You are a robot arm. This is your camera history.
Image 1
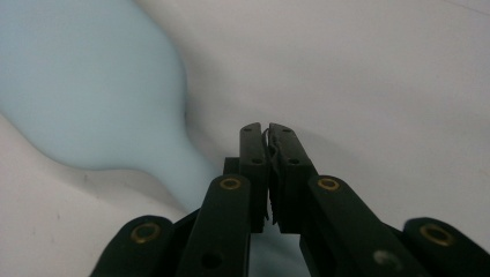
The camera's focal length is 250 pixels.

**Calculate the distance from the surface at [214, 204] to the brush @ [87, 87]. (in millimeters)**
Around 82 millimeters.

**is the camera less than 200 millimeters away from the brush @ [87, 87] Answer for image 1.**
Yes.

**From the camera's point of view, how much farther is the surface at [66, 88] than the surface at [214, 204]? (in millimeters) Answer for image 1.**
42 millimeters more distance.

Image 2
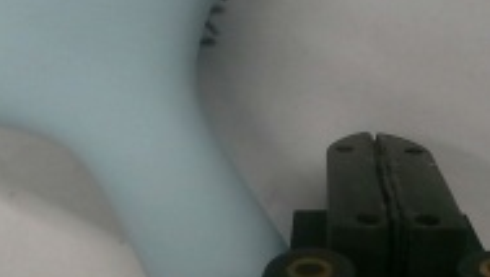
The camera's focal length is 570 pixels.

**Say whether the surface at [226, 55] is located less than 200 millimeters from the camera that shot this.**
Yes.

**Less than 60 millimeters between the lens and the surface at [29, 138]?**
No.

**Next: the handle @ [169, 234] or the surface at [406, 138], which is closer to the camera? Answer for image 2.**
The handle @ [169, 234] is the nearer one.

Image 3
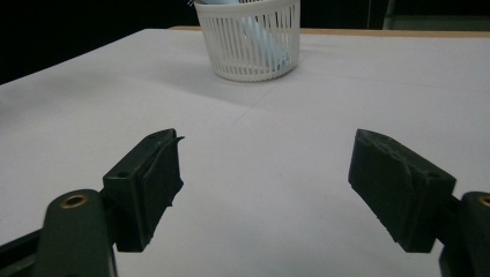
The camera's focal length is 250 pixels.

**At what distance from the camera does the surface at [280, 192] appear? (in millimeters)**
Approximately 178 millimeters.

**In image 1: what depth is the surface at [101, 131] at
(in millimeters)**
It's 105 millimeters away.

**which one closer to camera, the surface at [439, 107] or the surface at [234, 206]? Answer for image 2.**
The surface at [234, 206] is nearer.

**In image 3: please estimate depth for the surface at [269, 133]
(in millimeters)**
Estimated at 233 millimeters.

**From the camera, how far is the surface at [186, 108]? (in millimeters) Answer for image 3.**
It's about 296 millimeters away.

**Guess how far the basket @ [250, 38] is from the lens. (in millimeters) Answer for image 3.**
About 290 millimeters from the camera.

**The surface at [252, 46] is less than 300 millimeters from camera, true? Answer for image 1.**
Yes.

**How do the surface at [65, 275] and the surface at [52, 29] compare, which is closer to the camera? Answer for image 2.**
Going with the surface at [52, 29].

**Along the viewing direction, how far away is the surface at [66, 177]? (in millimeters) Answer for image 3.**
Somewhere near 228 millimeters.

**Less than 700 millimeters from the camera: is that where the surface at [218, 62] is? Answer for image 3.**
Yes.

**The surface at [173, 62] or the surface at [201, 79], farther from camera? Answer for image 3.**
The surface at [173, 62] is more distant.

